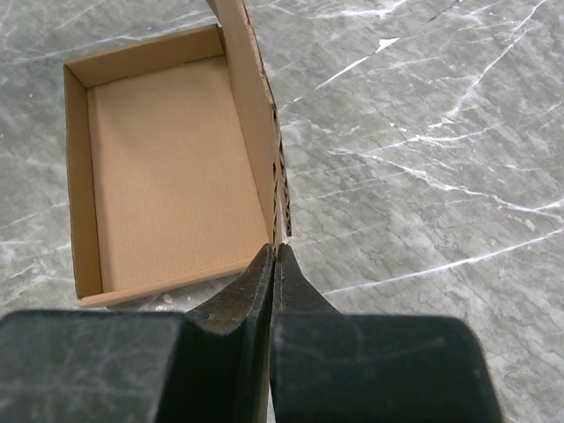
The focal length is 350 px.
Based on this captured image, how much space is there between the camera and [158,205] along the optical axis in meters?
0.271

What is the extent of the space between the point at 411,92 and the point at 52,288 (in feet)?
1.086

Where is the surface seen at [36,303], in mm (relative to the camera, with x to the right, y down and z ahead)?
(-183, 68, 249)

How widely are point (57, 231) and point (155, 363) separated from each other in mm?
291

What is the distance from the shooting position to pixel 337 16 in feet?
1.110

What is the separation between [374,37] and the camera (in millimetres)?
328

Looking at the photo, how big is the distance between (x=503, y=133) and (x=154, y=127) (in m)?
0.296

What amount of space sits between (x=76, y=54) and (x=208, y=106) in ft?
0.491

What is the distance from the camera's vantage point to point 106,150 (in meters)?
0.289

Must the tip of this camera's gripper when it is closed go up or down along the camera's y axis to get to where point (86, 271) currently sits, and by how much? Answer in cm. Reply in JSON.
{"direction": "down", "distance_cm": 2.5}

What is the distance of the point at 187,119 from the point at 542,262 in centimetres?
30.1

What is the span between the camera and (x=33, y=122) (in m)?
0.304

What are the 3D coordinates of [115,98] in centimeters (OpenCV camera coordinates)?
(-15.4, -9.9, 30.4)

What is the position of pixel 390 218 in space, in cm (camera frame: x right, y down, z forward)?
(7.8, 0.7, 26.6)

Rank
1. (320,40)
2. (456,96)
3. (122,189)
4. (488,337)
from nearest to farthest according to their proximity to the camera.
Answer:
(488,337) < (122,189) < (456,96) < (320,40)

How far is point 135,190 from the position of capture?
27.6 centimetres

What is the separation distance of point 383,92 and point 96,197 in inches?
10.14

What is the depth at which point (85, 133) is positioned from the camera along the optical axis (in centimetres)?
28.7

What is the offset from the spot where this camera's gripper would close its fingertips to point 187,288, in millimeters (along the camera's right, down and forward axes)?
(-68, 39, 101)

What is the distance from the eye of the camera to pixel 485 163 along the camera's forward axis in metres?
0.280

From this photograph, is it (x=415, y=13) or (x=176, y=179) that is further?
(x=415, y=13)

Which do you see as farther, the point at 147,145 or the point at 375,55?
the point at 375,55

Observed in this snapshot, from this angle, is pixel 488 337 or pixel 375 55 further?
pixel 375 55

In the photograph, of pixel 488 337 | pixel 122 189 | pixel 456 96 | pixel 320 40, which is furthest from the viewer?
pixel 320 40

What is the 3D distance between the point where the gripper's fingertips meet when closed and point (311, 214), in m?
0.122

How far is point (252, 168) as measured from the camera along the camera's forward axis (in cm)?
27.9

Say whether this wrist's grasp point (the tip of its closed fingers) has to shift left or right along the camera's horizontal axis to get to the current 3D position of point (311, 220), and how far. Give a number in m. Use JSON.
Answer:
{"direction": "right", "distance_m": 0.023}
